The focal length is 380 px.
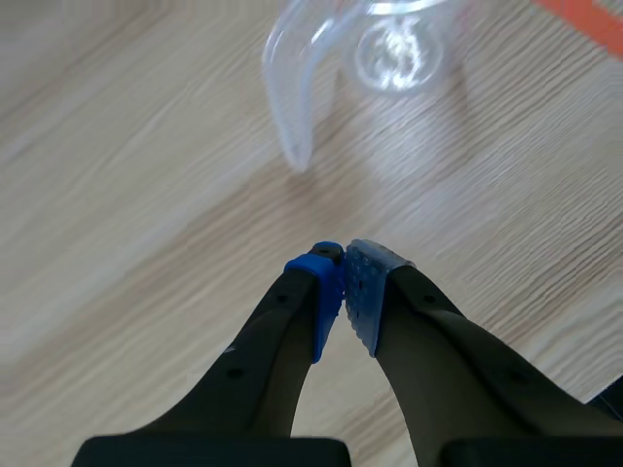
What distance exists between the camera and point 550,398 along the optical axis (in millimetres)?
64

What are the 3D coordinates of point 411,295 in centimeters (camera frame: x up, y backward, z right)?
(-1.4, -9.6, 2.4)

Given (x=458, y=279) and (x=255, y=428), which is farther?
(x=458, y=279)

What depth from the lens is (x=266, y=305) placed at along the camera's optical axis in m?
0.096

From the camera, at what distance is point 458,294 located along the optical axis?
19.6 cm

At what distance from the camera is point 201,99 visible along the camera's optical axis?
0.260 meters

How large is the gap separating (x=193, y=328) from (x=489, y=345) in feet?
0.589

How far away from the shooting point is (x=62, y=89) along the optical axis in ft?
0.948

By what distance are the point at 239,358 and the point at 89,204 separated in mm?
232

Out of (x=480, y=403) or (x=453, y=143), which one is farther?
(x=453, y=143)

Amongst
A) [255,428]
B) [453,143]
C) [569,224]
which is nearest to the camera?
[255,428]

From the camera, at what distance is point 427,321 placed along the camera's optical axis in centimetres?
8.7

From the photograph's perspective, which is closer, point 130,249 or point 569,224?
point 569,224

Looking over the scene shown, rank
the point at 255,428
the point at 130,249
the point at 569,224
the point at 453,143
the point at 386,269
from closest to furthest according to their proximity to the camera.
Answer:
the point at 255,428, the point at 386,269, the point at 569,224, the point at 453,143, the point at 130,249

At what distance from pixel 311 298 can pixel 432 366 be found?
0.117 feet

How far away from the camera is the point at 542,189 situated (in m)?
0.200

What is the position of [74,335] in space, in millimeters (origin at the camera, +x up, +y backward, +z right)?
(-58, -234, -148)

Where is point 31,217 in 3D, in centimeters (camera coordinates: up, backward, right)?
(1.7, -26.4, -19.7)

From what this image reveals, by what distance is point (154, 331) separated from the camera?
224 millimetres

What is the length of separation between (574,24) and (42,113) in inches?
14.37

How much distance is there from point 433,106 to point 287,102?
0.090 m

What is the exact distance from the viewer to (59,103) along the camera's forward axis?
286 mm

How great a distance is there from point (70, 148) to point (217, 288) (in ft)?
0.525
